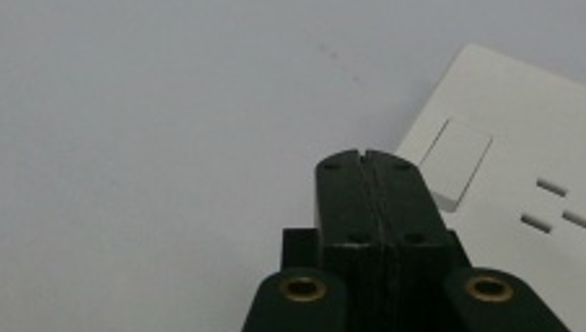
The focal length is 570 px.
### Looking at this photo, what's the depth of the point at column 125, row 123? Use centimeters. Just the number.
20.0

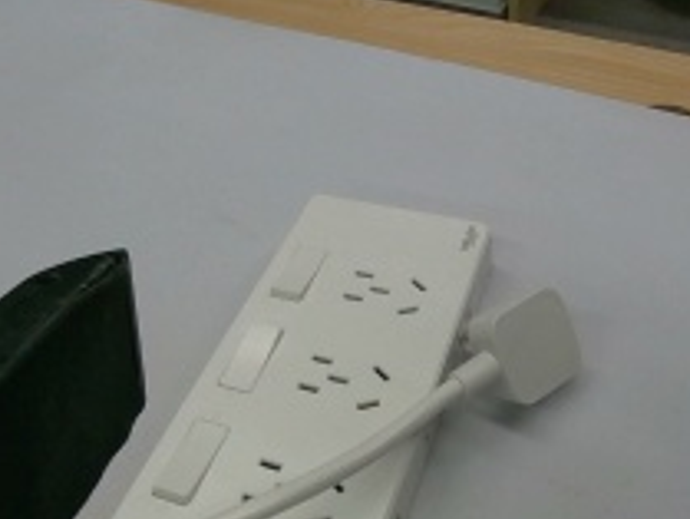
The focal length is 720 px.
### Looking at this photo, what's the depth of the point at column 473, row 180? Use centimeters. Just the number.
36.3

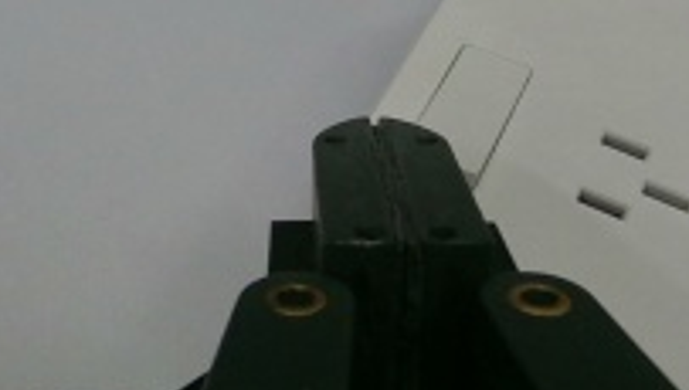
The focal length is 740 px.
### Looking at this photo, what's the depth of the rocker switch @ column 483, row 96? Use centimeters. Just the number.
13.3

